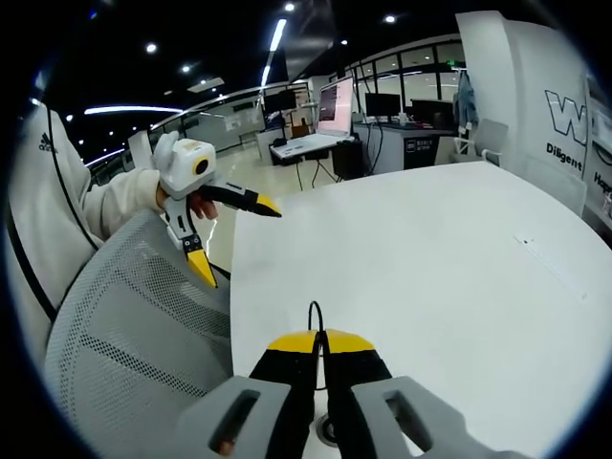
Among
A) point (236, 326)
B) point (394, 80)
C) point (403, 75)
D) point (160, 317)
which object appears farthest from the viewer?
point (394, 80)

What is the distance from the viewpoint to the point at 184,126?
4.351 metres

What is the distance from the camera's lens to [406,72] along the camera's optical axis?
8.934 ft

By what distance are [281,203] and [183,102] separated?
603.8 centimetres

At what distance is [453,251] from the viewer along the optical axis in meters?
0.297

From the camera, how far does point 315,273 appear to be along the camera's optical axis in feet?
1.024

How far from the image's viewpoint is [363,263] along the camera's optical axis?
0.314 m

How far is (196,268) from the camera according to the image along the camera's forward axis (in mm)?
202

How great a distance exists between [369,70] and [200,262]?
5.450 metres

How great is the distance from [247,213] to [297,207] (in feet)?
0.463

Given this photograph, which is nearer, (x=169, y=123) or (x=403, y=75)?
(x=403, y=75)

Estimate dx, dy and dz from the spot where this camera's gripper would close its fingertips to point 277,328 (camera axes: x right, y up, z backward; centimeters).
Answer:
(-5.3, -5.9, -11.3)

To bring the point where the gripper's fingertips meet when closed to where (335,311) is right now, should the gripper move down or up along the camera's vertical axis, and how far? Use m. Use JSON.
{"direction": "down", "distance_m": 0.038}

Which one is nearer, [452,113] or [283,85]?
[452,113]

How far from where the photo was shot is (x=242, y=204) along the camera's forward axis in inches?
11.55

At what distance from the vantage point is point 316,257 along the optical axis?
343mm

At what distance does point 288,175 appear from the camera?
3.164 m

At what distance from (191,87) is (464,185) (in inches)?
219.61

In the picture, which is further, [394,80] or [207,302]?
[394,80]

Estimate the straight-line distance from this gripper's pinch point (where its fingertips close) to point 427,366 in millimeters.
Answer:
149

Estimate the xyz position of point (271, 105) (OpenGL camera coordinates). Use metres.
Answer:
(-0.799, 2.321, -3.041)

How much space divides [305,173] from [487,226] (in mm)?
3063

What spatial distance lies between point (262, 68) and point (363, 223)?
5238mm

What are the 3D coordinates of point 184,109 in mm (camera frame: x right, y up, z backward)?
(-3765, 3592, -4044)

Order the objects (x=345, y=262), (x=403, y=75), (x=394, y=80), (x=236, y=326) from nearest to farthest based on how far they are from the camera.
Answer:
1. (x=236, y=326)
2. (x=345, y=262)
3. (x=403, y=75)
4. (x=394, y=80)

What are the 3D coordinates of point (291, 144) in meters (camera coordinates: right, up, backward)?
(-0.097, 0.358, -0.745)

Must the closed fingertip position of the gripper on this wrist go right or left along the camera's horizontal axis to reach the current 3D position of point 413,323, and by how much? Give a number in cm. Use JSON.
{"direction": "right", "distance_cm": 11.7}
